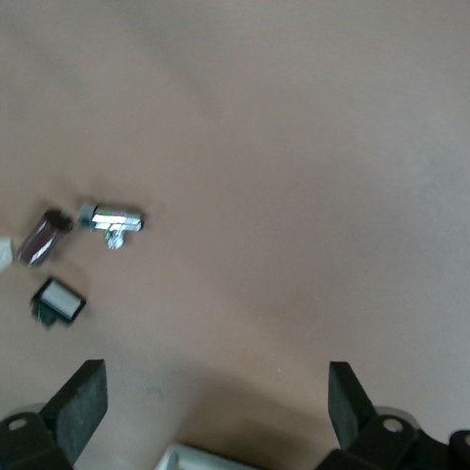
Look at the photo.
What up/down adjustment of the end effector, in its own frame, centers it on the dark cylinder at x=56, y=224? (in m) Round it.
Up by 0.06 m.
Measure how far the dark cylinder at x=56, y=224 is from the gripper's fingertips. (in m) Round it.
Roughly 0.27 m.
